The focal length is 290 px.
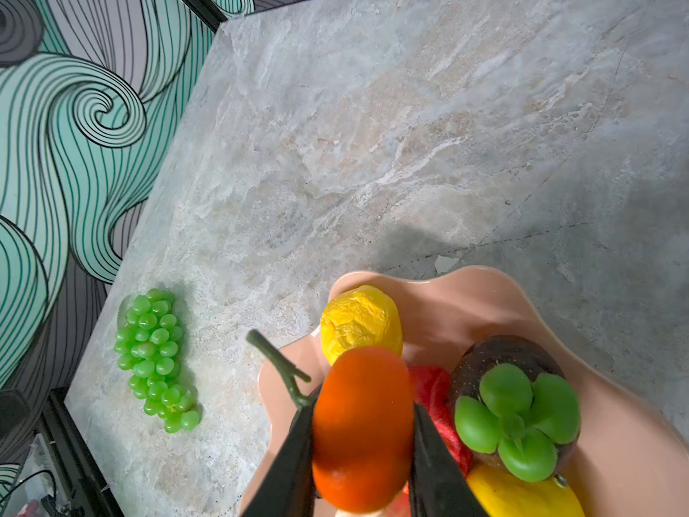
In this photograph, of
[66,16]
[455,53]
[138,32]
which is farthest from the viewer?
[138,32]

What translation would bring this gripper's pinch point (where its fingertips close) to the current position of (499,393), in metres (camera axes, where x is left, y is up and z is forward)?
(-0.062, -0.005, 0.028)

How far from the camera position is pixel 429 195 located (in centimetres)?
26.4

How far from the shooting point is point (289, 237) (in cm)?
34.5

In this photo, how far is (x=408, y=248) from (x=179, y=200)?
0.411 m

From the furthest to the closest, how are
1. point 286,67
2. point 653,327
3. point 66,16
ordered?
point 66,16 → point 286,67 → point 653,327

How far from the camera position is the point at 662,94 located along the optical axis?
0.620 ft

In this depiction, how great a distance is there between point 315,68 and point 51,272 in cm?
54.3

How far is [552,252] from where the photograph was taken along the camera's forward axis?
0.203 metres

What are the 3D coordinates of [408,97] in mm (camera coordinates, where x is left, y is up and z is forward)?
(-69, 159, 301)

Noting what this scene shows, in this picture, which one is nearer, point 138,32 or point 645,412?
point 645,412

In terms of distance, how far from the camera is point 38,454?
519 millimetres

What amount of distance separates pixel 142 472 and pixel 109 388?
0.150m

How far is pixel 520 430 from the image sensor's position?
0.384 ft

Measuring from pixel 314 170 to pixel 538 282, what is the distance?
0.835ft

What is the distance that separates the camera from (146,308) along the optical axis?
14.88 inches

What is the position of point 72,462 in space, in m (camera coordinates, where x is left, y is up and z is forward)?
(0.411, -0.288, 0.470)

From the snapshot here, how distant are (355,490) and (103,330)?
614mm

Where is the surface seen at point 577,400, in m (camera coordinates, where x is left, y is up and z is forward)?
(-0.096, -0.055, 0.116)

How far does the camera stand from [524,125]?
233mm

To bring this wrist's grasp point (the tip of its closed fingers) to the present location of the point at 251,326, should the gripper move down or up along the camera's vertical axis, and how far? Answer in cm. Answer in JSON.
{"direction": "down", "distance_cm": 2.4}

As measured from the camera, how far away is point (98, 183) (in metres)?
0.540

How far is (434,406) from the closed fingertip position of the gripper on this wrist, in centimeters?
8.5

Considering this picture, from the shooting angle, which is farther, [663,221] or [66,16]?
[66,16]

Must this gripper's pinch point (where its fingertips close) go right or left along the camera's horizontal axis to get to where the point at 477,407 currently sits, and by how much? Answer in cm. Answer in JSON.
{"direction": "right", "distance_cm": 5.6}

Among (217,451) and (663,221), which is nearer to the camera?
(663,221)

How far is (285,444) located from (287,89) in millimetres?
435
